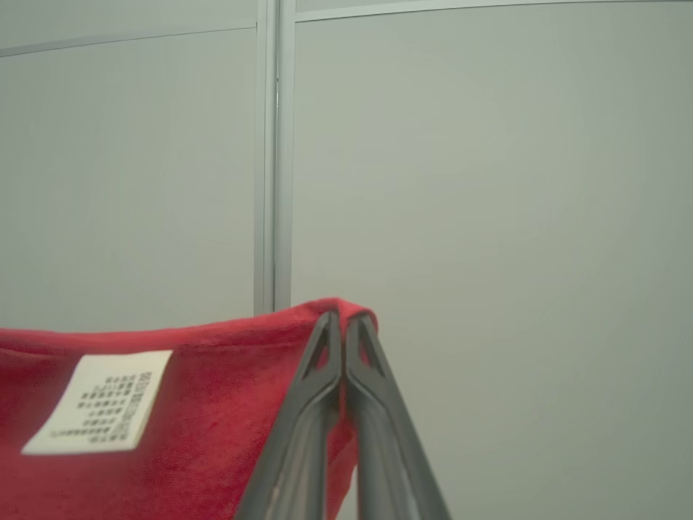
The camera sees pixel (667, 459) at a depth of 55.4 cm.
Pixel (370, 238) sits 65.5 cm from the camera.
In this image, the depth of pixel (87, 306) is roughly 73.1 cm.
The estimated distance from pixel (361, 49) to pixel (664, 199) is 56.8 cm.
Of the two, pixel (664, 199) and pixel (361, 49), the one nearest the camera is pixel (664, 199).
